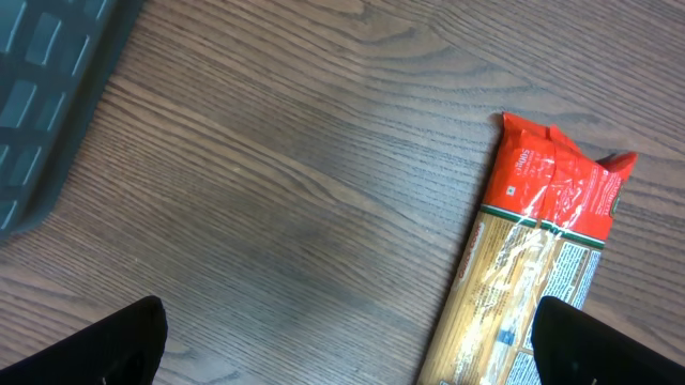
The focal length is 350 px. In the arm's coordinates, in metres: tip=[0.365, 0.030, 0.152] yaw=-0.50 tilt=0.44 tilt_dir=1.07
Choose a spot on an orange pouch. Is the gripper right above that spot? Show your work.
Orange pouch: pixel (548, 208)
Spot straight below the gripper: (342, 235)
Error right in the image ≈ 0.132 m
Error up in the image ≈ 0.023 m
Image right, in the arm's axes = (cos(yaw), sin(yaw)) = (cos(-0.50), sin(-0.50)) = (0.878, -0.479)
Image up, in the arm's axes = (-sin(yaw), cos(yaw)) = (0.479, 0.878)
Move = error right * image right + error up * image up = 0.132 * (0.878, -0.479) + 0.023 * (0.479, 0.878) = (0.127, -0.043) m
Target = tip + move = (0.365, 0.030) + (0.127, -0.043) = (0.492, -0.013) m
Length of the move = sqrt(0.127^2 + (-0.043)^2) = 0.134 m
Lined up (within 0.02 m)? 0.134 >= 0.02, so no
